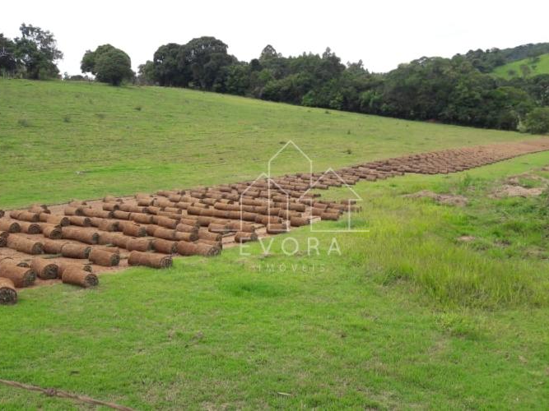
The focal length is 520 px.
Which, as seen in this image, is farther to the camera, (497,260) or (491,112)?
(491,112)

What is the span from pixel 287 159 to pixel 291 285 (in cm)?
2241

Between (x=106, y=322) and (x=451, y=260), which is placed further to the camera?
(x=451, y=260)

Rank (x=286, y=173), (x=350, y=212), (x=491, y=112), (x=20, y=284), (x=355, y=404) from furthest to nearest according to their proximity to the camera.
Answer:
(x=491, y=112) > (x=286, y=173) > (x=350, y=212) > (x=20, y=284) > (x=355, y=404)

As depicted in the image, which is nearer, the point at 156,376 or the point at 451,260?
the point at 156,376

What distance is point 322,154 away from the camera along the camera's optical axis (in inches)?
1315

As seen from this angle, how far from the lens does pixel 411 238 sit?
10977 millimetres

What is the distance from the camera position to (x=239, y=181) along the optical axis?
21.9 m

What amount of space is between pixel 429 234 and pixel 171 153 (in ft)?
67.1

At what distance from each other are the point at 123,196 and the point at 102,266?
8.71 meters

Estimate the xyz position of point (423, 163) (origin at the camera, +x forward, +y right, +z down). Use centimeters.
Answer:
(2851, 828, -236)

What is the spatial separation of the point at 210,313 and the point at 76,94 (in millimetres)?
42508

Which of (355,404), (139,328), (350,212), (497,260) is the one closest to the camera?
(355,404)

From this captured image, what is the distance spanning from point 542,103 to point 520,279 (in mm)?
81108

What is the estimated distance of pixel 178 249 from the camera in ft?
34.5

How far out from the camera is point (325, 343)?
6.29 meters

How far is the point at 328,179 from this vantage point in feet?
69.5

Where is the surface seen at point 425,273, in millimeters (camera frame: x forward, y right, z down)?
(8326, 2459, 1102)

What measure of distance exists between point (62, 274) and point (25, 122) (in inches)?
1024

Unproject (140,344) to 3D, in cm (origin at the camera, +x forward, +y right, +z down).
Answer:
(626, -161, 167)

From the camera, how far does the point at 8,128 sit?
2943cm

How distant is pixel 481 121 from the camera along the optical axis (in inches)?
2621

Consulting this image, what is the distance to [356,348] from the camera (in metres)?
6.12
